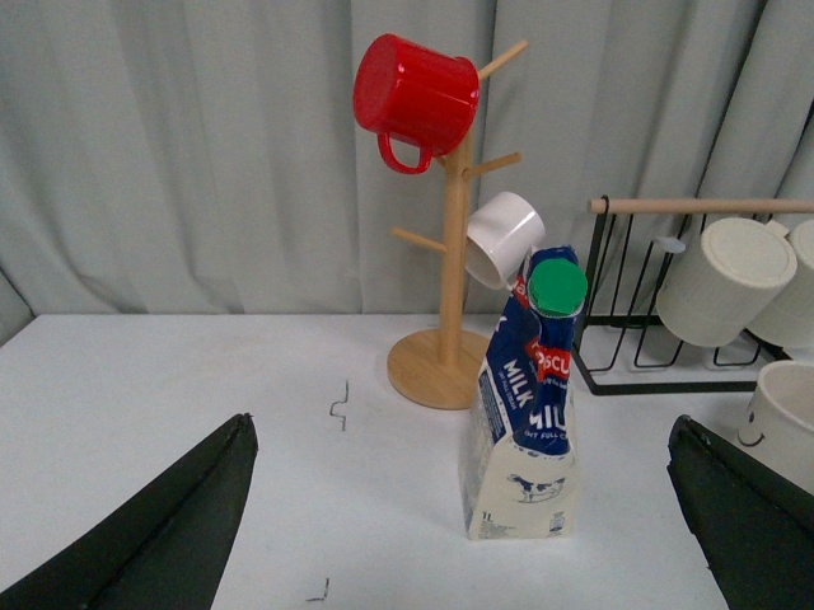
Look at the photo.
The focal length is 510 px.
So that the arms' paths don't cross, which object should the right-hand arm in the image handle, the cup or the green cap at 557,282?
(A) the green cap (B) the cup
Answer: A
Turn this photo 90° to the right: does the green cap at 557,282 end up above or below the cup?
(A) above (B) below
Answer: B
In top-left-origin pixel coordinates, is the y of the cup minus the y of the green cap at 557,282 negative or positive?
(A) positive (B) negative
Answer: B
